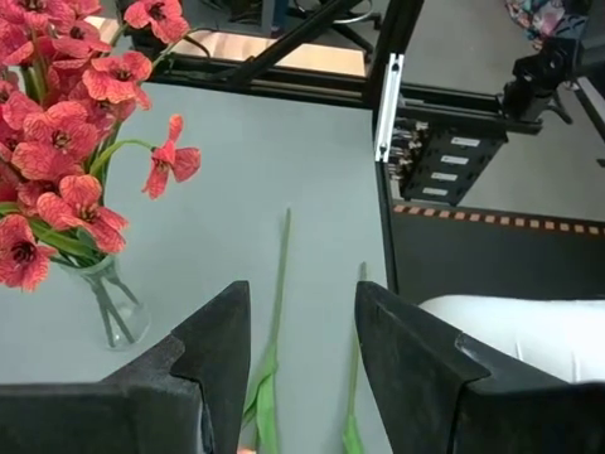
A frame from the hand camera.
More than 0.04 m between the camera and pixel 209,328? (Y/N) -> Y
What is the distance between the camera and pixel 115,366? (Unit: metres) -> It's 0.385 m away.
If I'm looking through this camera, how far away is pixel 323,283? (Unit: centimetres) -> Roughly 48.0 cm from the viewpoint.
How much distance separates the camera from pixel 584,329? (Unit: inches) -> Around 25.4 in.
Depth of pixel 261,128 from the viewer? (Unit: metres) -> Pixel 261,128 sits about 0.623 m away.
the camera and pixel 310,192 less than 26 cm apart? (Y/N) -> N
